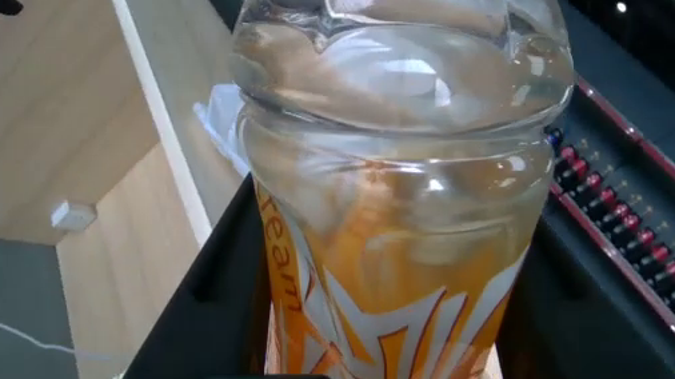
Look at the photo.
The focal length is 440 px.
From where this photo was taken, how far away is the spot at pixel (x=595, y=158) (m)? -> around 1.98 metres
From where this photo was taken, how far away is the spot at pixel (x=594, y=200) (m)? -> around 1.93 metres
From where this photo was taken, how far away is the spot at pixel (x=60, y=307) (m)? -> around 1.33 metres
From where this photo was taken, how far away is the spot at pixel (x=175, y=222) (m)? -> around 1.24 metres
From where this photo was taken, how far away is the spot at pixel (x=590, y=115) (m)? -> around 2.04 metres
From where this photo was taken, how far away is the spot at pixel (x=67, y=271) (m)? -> around 1.43 metres
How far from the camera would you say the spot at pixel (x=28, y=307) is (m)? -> around 1.26 metres
